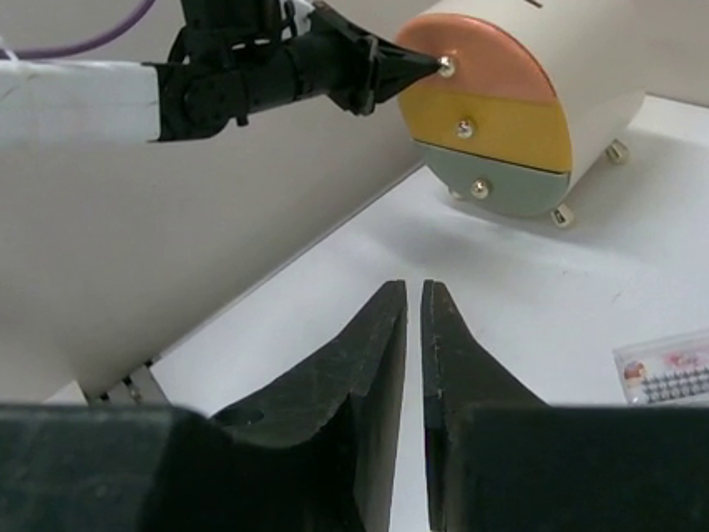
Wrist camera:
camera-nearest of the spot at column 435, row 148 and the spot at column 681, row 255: The spot at column 681, row 255.
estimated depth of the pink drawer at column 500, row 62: 0.591 m.
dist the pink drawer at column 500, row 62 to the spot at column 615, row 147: 0.238 m.
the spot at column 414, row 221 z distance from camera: 0.817 m.
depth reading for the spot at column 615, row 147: 0.744 m.
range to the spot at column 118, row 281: 0.801 m.
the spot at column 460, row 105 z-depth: 0.662 m.
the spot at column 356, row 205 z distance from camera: 0.934 m.
